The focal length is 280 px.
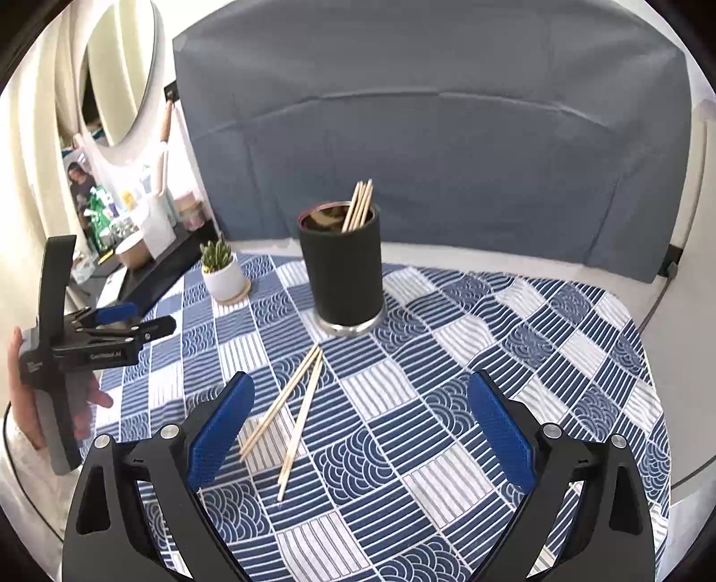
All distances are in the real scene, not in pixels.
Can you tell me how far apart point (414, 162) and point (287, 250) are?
374 mm

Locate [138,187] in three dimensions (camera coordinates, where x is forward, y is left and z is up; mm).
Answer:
(608, 684, 344)

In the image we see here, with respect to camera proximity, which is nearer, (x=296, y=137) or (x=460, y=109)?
(x=460, y=109)

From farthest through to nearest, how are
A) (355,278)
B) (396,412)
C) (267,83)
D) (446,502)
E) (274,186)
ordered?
(274,186)
(267,83)
(355,278)
(396,412)
(446,502)

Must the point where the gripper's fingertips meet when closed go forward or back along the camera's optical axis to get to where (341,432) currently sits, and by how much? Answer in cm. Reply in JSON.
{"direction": "forward", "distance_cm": 15.8}

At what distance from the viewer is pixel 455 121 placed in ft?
1.207

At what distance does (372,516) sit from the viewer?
20.9 cm

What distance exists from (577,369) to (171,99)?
3.291 feet

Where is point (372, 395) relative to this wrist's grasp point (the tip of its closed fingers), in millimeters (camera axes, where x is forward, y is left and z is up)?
(191, -19, -82)

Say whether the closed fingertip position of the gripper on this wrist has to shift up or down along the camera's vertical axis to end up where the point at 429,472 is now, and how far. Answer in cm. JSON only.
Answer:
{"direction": "down", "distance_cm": 14.6}

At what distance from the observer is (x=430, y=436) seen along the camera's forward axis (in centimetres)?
27.1

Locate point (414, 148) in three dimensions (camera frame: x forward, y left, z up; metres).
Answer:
(0.423, -0.101, 0.260)

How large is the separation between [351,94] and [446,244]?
1.128 ft

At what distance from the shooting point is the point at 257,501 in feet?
0.734

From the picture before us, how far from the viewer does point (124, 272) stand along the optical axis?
0.511 metres

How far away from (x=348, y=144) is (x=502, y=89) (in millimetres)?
297

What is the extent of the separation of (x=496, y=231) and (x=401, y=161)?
0.743 feet

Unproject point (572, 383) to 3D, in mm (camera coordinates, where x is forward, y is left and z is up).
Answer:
(279, -297, -118)

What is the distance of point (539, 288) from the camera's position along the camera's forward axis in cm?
41.1

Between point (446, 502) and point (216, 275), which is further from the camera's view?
point (216, 275)

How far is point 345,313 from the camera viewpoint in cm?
38.3

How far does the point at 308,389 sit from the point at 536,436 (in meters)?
0.305

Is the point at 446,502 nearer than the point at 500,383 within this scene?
Yes

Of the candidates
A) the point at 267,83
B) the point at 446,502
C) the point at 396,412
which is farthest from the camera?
the point at 267,83

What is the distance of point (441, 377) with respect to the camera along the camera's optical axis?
0.328 meters

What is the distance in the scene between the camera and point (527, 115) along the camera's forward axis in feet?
1.031

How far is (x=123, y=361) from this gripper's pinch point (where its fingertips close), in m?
0.171
